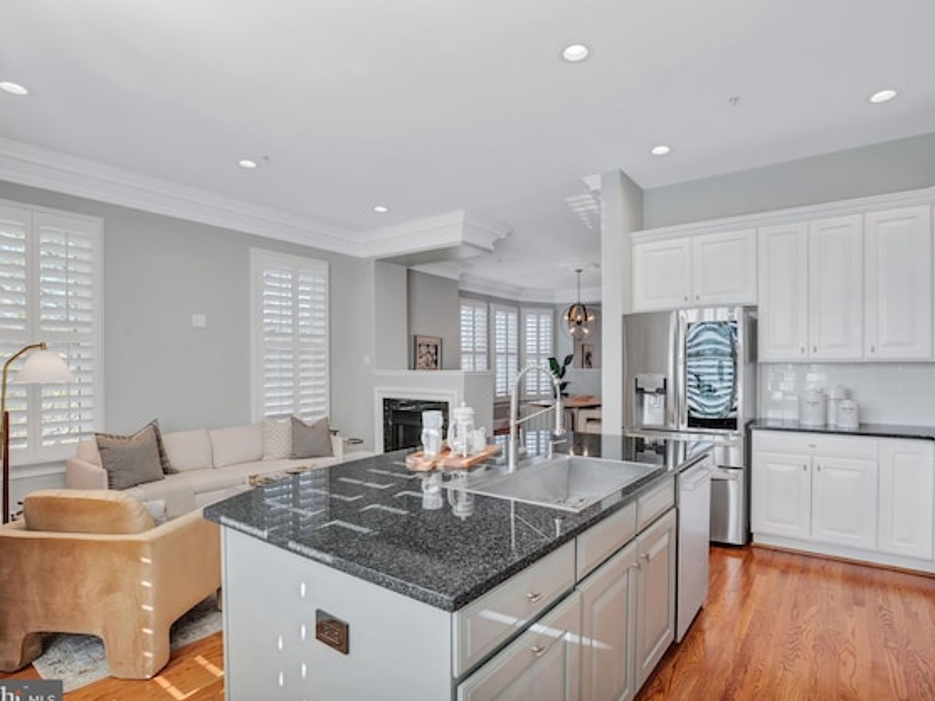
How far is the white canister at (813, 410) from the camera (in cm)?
376.8
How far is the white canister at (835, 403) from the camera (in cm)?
378.9
